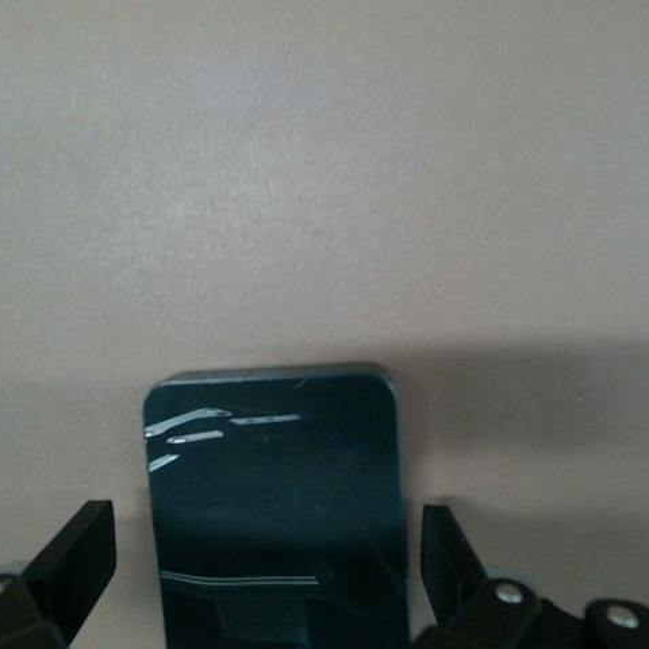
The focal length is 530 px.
How far must the end effector travel sideways and vertically to aim directly at the black phone seen at (275, 463), in m? Just the number. Positive means right and up. -> [0.002, 0.024]
